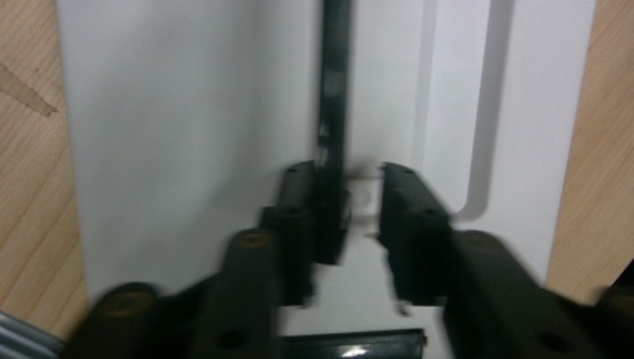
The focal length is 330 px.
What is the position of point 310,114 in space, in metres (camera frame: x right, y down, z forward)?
(-0.002, -0.021, 0.106)

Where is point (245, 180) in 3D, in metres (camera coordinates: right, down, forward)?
(-0.024, 0.000, 0.109)

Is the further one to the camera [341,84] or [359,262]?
[359,262]

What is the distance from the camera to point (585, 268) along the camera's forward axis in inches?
6.40

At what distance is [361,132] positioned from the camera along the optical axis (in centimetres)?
11.2

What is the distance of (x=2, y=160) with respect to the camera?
11.9 cm

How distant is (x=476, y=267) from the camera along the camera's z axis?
0.205 ft

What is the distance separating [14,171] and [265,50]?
4.14 inches

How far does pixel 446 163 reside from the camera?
0.12 m

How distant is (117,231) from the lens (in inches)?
4.15

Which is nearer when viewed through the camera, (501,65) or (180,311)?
(180,311)

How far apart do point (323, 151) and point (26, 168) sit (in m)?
0.12

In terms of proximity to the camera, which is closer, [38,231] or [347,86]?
[347,86]

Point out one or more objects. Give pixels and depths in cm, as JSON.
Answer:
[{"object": "white lid", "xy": [186, 112], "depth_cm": 10.2}]

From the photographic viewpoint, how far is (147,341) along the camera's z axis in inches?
2.12

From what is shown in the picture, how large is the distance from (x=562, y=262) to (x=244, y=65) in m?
0.17

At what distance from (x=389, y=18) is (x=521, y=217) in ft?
0.29

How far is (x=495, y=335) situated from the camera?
5.1cm
